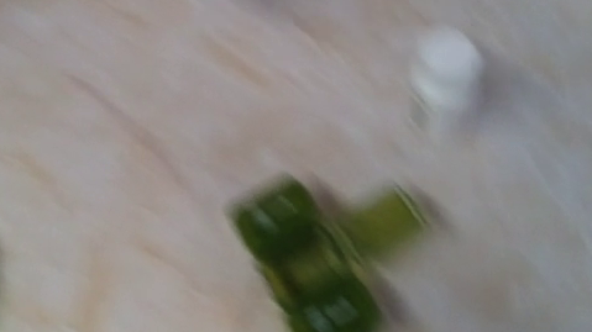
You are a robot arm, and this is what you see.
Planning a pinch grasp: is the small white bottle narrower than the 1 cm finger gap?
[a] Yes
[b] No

[b] No

